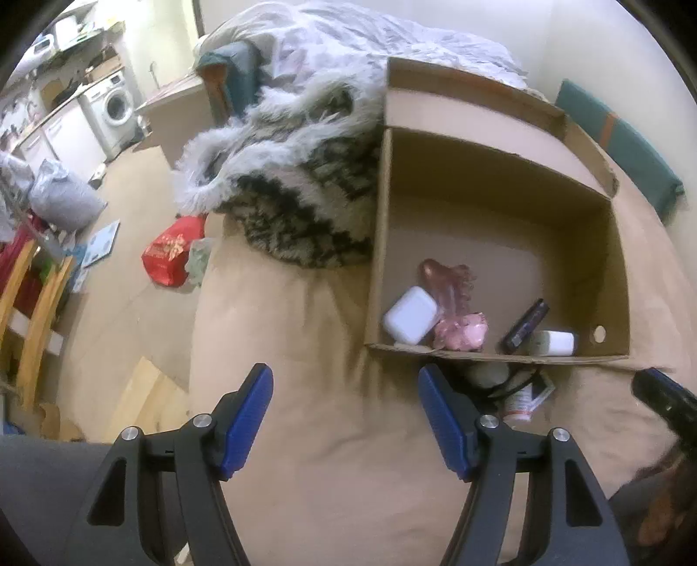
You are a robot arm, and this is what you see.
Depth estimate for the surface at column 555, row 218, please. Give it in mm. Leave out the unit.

256

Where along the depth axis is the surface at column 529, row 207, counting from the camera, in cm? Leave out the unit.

25.3

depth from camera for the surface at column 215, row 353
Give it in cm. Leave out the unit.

24.4

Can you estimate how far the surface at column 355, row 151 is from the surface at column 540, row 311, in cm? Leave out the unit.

27.2

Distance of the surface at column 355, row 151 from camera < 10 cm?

nope

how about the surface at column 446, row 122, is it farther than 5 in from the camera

yep

